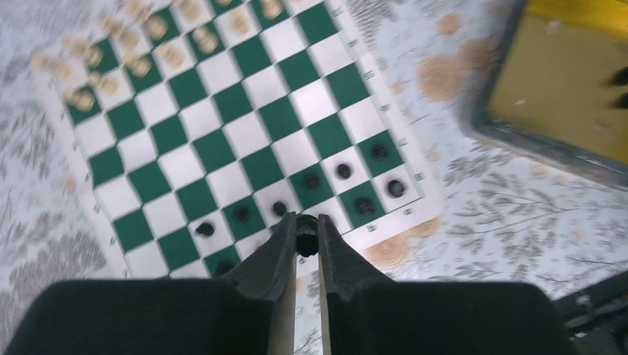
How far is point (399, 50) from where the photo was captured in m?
0.320

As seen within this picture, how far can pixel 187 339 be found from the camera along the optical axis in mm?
29

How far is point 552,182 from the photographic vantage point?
30.1 cm

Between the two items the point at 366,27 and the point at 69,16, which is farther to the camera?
the point at 69,16

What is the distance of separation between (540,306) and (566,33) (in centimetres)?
38.2

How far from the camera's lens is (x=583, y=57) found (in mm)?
303

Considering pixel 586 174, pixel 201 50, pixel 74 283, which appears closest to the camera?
pixel 74 283

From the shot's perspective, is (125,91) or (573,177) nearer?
(573,177)

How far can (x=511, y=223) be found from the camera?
0.987 feet

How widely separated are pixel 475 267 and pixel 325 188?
16.0cm

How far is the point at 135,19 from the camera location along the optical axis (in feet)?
1.122

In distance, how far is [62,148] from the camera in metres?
0.338

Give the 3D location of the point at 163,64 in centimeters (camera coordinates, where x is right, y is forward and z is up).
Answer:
(-15.8, 33.5, 11.9)

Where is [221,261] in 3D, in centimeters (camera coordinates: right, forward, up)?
(-9.2, 31.7, -8.3)

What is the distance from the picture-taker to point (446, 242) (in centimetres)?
30.4

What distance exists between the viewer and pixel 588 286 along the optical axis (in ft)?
0.958

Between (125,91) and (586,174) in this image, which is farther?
(125,91)

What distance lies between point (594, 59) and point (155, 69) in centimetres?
43.4

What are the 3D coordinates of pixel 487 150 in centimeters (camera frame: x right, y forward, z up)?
(16.7, 30.7, 2.6)

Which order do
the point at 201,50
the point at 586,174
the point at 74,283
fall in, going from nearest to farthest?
the point at 74,283 < the point at 586,174 < the point at 201,50

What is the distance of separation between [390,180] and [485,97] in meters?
0.107

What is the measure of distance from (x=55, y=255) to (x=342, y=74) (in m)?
0.351

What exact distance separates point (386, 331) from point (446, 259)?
11.98 inches
